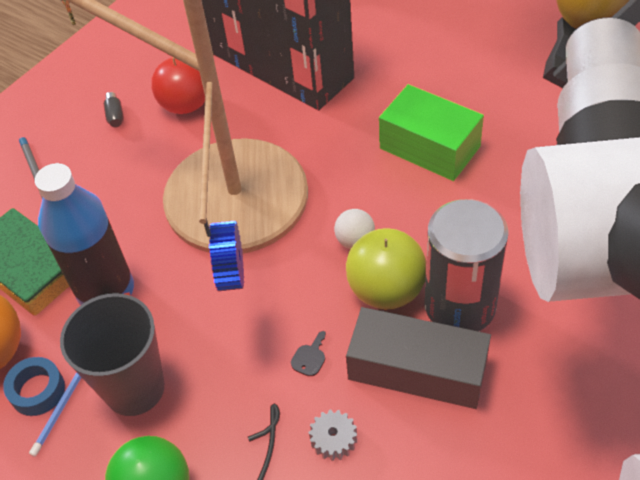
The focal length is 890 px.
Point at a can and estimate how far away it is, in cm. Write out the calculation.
Location: (464, 264)
Opposite edges: (427, 257), (502, 269)
Apparent span = √((502 − 427)² + (269 − 257)²) = 76 px
Actual span ≈ 6.3 cm
Distance from the camera = focal length × actual span / apparent span = 890 × 6.3 / 76 = 73.8 cm
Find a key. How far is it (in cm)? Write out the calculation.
Location: (309, 357)
Opposite edges: (300, 346), (324, 358)
Apparent span = √((324 − 300)² + (358 − 346)²) = 27 px
Actual span ≈ 2.5 cm
Distance from the camera = focal length × actual span / apparent span = 890 × 2.5 / 27 = 82.4 cm
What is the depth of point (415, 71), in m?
1.029
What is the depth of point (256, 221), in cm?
89.3
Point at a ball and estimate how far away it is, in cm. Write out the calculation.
Location: (352, 227)
Opposite edges: (337, 238), (367, 214)
Apparent span = √((367 − 337)² + (238 − 214)²) = 38 px
Actual span ≈ 3.8 cm
Distance from the camera = focal length × actual span / apparent span = 890 × 3.8 / 38 = 89.0 cm
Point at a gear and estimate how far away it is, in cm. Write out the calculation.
Location: (226, 256)
Opposite edges: (222, 222), (230, 289)
Apparent span = √((230 − 222)² + (289 − 222)²) = 67 px
Actual span ≈ 5.5 cm
Distance from the camera = focal length × actual span / apparent span = 890 × 5.5 / 67 = 73.1 cm
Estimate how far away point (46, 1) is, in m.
2.233
